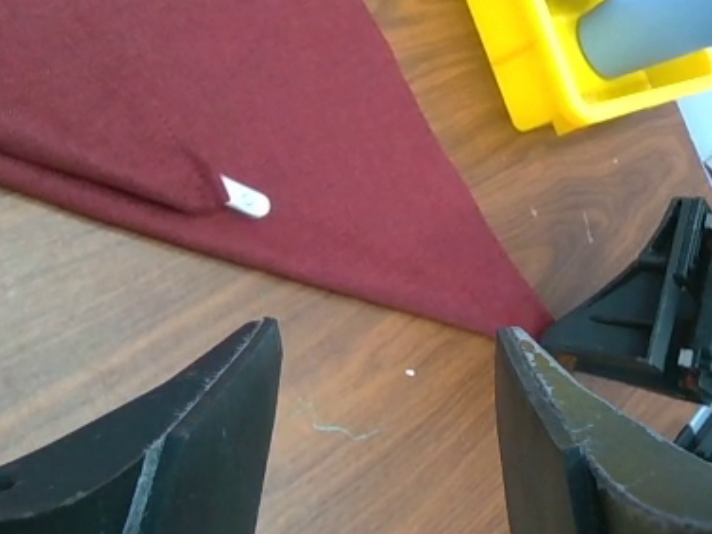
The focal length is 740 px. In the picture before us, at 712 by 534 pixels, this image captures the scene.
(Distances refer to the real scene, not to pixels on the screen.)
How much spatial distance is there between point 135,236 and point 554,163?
1.052 ft

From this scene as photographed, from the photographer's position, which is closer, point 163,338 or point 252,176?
point 163,338

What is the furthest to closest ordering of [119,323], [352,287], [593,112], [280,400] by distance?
[593,112] → [352,287] → [280,400] → [119,323]

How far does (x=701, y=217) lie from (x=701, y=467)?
35.6cm

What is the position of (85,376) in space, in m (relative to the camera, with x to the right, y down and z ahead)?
(-0.107, 0.043, 0.306)

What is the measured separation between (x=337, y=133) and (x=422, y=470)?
0.189 m

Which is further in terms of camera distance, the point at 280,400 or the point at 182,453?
the point at 280,400

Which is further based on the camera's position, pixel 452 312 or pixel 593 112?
pixel 593 112

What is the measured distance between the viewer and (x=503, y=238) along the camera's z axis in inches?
18.77

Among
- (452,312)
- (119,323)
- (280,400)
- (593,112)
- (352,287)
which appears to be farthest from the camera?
(593,112)

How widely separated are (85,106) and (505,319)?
264 mm

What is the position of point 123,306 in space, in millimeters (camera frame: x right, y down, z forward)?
(-97, 16, 321)

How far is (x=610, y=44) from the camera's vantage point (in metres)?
0.568

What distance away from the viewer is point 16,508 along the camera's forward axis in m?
0.063

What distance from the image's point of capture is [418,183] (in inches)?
17.20

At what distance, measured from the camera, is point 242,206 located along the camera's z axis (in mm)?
355

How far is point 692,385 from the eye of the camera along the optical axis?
1.296 ft

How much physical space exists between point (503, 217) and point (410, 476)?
181 millimetres

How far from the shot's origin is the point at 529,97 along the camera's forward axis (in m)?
0.488

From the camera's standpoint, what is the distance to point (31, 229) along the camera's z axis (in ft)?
1.000

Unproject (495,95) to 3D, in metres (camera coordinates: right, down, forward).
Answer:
(0.098, -0.121, 0.505)

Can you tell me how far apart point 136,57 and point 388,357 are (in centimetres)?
19.6

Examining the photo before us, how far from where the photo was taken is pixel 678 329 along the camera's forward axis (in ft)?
1.319
